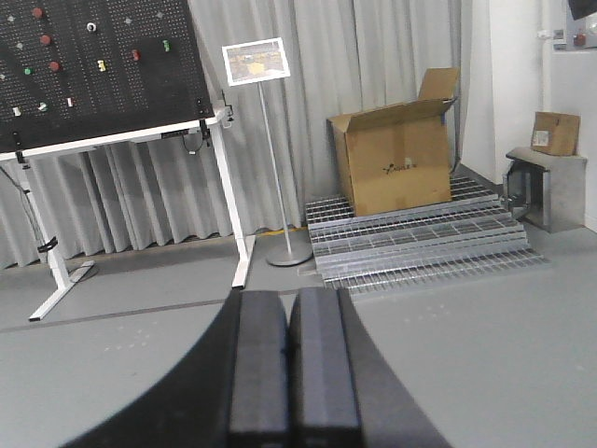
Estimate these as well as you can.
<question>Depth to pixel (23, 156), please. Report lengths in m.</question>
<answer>2.13 m.</answer>
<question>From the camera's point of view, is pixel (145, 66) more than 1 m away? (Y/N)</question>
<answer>Y.</answer>
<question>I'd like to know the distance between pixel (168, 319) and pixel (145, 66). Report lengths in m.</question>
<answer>1.14 m.</answer>
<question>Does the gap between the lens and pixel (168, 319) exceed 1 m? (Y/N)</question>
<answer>Y.</answer>
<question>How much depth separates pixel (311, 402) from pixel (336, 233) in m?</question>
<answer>2.26 m.</answer>
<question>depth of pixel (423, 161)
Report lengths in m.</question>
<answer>2.30 m.</answer>
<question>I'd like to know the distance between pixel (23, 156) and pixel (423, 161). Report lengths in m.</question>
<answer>1.90 m.</answer>
